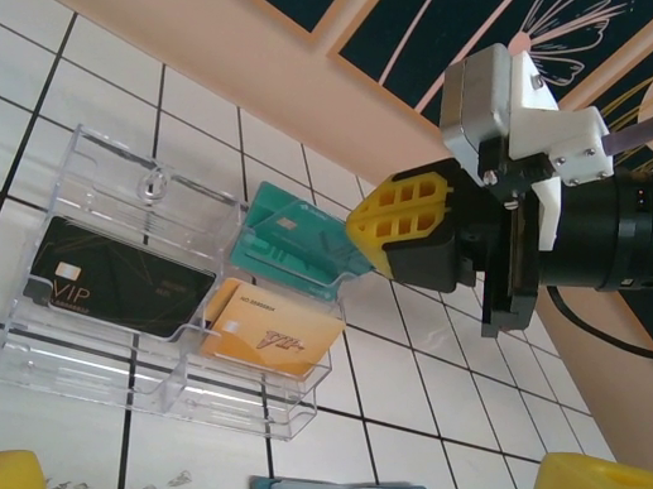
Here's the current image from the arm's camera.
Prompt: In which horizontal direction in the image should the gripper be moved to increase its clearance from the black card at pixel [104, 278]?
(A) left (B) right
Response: (B)

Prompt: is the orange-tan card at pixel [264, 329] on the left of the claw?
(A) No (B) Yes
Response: (B)

